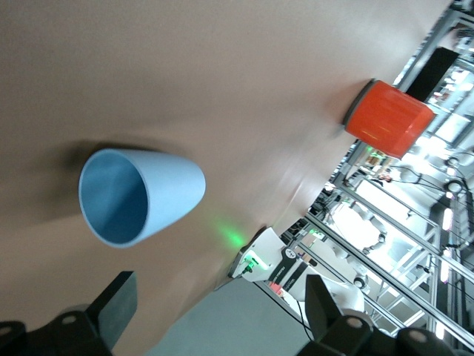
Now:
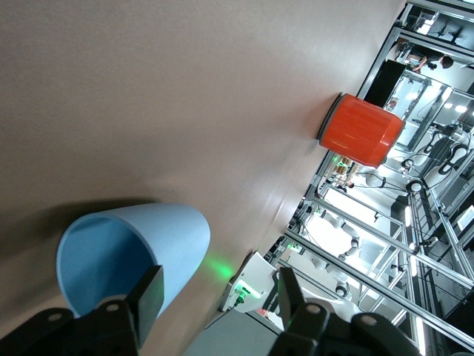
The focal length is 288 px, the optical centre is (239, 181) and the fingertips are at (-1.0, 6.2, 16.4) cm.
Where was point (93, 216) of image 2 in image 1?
[108, 151]
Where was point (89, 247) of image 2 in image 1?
[104, 179]
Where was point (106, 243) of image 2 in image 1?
[117, 179]
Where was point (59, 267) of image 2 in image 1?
[80, 194]
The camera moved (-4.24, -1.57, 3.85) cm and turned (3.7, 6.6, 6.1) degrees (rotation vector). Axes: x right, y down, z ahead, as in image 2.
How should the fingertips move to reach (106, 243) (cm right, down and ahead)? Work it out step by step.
Same point in image 1: (117, 179)
Lens distortion: small
Without the rotation = (117, 179) rotated by (-3.7, -6.6, -6.1) degrees = (77, 214)
Shift in x = 77 - 106 = -29 px
Pixels from centre = 77 - 239 = -162 px
Depth = (focal length · move right - pixels from centre · move ahead) / shift = (288 · (-4.24) - (-162) · 3.85) / (-29) = (-1221.12 - (-623.7)) / (-29) = -597.42 / (-29) = 20.6 cm
Right of the camera = (x - centre x) · depth / focal length = (106 - 239) · 20.6 / 288 = -9.5 cm
Down from the camera = (y - centre y) · depth / focal length = (243 - 181) · 20.6 / 288 = 4.4 cm
From the fingertips = (right, down, depth) - fingertips = (-9.5, 4.4, 20.6) - (-1.0, 6.2, 16.4) = (-8.5, -1.8, 4.2) cm
Between the fingers? no
